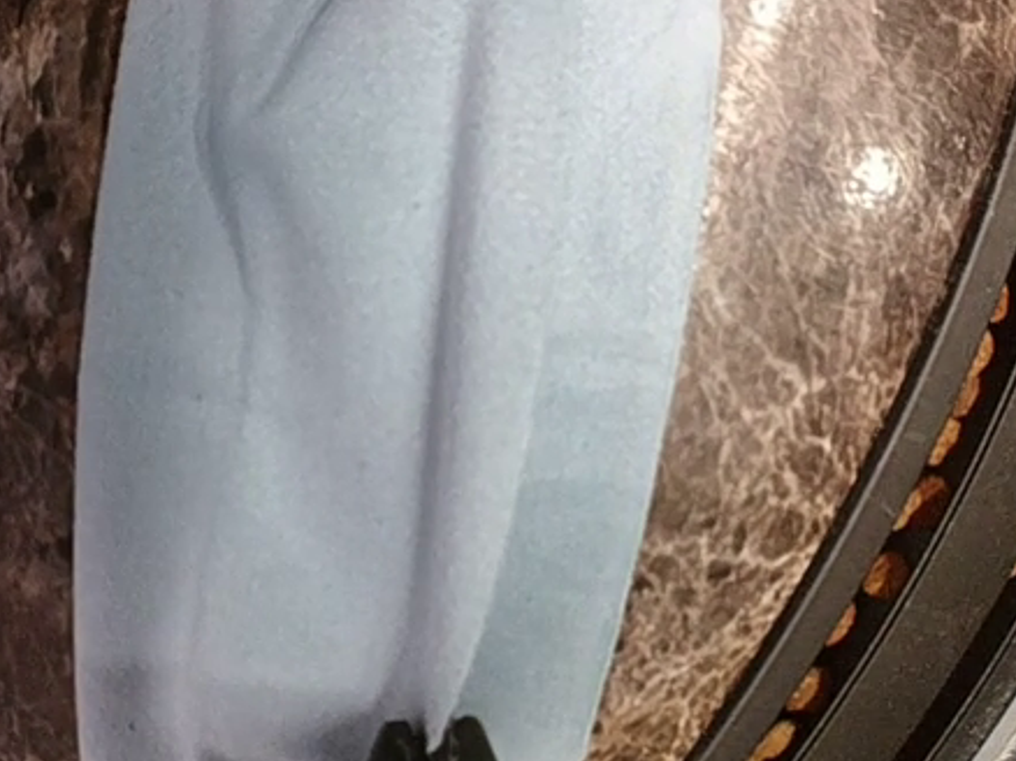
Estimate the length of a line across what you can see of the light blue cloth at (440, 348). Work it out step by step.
Real size ≈ 7.4 cm
Edge pixels: (90, 300), (671, 381)
Size in the image = sqrt((671 - 90)^2 + (381 - 300)^2) = 587 px
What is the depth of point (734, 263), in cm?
9.4
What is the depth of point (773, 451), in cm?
9.8
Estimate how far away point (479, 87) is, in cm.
8.3
